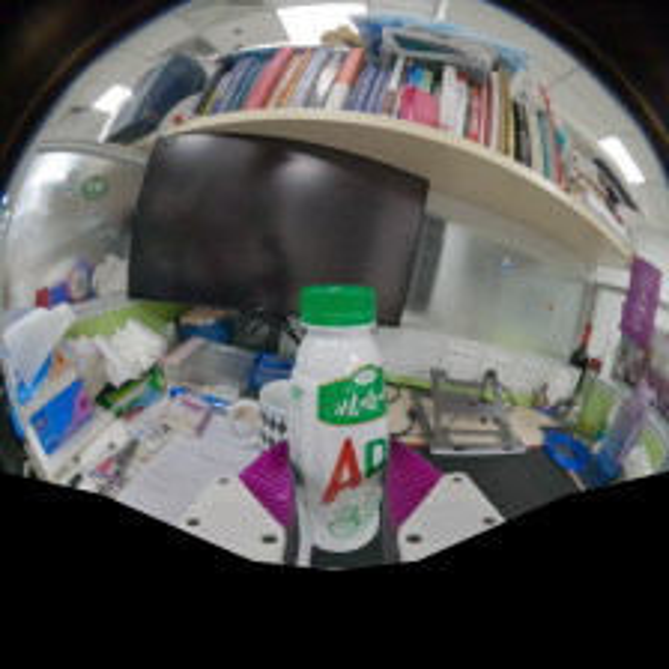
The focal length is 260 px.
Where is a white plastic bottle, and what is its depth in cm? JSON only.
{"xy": [338, 407], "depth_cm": 9.9}
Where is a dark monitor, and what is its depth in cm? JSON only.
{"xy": [228, 222], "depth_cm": 39.4}
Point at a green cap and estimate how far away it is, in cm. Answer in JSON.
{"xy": [318, 306], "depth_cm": 10.2}
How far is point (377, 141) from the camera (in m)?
0.332
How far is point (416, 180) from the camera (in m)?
0.442
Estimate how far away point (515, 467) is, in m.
0.339
